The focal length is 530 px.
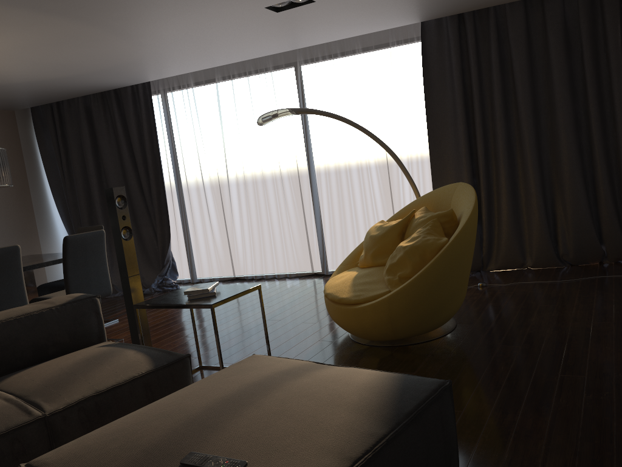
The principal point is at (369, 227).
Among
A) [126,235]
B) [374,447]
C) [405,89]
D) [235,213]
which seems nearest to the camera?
[374,447]

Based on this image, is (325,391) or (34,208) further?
(34,208)

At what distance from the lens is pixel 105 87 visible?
622 cm

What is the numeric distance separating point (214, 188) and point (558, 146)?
406 cm

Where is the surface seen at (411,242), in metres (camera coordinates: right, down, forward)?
(0.27, 0.10, 3.48)

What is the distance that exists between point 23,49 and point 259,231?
3033mm

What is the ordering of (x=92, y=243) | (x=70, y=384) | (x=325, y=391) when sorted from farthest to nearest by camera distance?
(x=92, y=243) → (x=70, y=384) → (x=325, y=391)

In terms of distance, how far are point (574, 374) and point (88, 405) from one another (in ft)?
7.58

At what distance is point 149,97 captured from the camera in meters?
6.61

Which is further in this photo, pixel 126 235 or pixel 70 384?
pixel 126 235

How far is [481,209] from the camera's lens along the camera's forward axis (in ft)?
17.4

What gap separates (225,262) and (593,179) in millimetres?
4396

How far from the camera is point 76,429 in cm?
217

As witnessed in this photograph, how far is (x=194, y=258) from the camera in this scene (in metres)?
6.91

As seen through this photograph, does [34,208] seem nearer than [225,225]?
No

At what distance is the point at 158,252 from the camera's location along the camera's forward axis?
692 cm

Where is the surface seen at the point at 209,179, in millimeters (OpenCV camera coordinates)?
(-2009, -607, 6691)

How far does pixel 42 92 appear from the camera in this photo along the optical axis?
19.9 ft

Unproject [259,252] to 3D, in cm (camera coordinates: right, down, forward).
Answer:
(-136, 29, 659)

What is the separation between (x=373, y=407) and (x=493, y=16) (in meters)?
4.24

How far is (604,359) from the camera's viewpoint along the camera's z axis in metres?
2.93

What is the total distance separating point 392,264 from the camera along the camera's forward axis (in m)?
3.50

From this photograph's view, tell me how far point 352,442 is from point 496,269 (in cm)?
411
